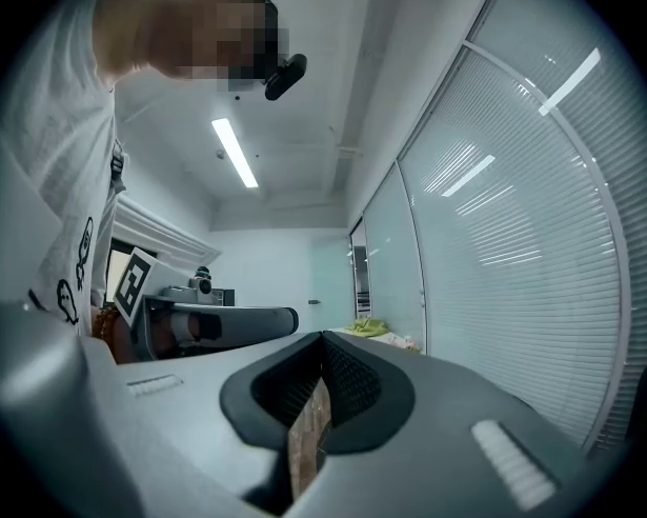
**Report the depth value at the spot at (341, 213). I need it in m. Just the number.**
3.62

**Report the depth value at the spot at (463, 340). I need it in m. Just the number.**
0.70

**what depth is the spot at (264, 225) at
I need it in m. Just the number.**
3.49

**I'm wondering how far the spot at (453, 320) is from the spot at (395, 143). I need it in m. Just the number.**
1.66

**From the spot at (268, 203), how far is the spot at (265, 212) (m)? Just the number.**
0.23

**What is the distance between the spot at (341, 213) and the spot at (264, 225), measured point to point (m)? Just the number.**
1.81

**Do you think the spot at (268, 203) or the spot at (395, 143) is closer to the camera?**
spot at (395, 143)

